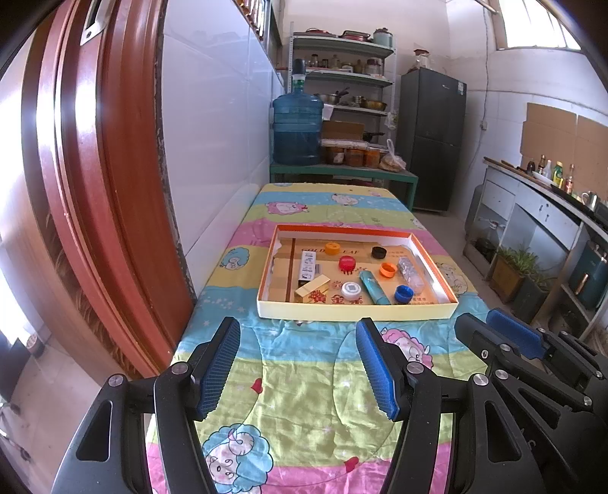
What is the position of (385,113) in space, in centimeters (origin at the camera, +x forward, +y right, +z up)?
(177.0, 80.7, 138.2)

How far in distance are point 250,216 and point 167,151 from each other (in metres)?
0.384

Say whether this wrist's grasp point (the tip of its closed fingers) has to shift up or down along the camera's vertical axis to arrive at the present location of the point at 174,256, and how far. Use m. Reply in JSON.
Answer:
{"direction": "up", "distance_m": 0.041}

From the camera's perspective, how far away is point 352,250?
46.5cm

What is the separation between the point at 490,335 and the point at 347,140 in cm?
127.1

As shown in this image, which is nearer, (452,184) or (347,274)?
(347,274)

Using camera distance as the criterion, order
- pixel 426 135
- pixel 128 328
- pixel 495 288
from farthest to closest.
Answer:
pixel 426 135
pixel 495 288
pixel 128 328

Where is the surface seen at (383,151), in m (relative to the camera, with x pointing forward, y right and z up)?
(1.252, 0.508, 0.662)

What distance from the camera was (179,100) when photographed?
8.44 inches

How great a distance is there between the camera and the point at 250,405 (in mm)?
208

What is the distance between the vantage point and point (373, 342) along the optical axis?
0.312 ft

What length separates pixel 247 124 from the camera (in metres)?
0.579

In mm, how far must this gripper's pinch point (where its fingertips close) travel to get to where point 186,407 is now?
81

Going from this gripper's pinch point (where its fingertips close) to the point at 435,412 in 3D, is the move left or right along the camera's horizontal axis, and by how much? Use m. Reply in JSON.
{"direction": "right", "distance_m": 0.041}

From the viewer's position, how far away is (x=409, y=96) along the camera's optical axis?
5.362 ft

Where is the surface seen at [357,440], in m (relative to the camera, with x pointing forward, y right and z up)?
(0.177, 0.057, -0.177)

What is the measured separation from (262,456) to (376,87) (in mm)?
2764

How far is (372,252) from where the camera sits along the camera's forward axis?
0.450 meters

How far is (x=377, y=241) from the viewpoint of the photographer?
0.489 metres

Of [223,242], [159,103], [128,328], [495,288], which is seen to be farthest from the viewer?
[495,288]

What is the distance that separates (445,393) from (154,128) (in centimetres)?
30.6

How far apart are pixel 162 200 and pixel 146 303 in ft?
0.392

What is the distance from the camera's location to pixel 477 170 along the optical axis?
1702 mm

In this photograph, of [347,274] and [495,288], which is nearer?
[347,274]

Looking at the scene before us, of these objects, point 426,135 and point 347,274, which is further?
point 426,135

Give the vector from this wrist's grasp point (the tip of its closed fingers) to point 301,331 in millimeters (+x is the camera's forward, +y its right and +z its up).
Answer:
(167, 3, -57)
